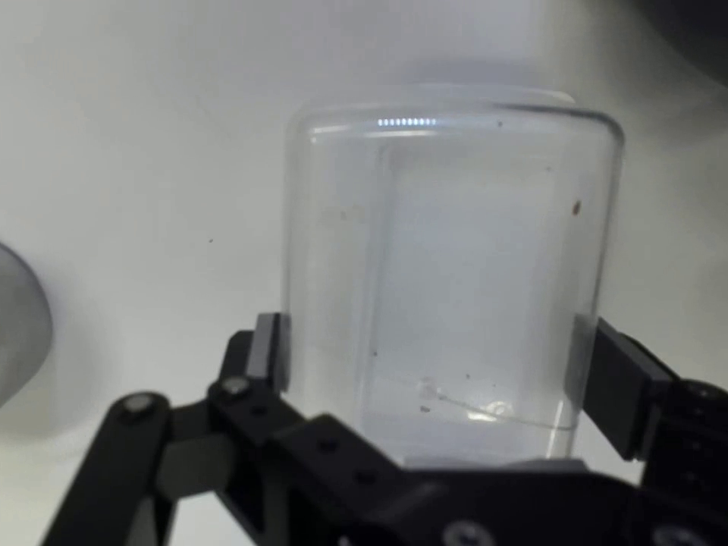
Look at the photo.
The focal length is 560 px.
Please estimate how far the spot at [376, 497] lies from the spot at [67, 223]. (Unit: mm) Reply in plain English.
A straight line from the spot at [376, 497] to the spot at [67, 223] would be 228 mm long.
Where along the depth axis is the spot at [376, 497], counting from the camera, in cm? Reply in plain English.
The spot at [376, 497] has a depth from the camera of 8.3 cm.
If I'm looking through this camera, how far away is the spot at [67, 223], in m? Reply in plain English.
The spot at [67, 223] appears at a camera distance of 0.252 m.
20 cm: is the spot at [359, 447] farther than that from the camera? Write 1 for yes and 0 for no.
0
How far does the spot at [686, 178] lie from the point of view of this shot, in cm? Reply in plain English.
Along the camera's viewing axis, the spot at [686, 178] is 24.8 cm out.
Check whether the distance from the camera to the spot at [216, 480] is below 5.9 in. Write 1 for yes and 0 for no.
1
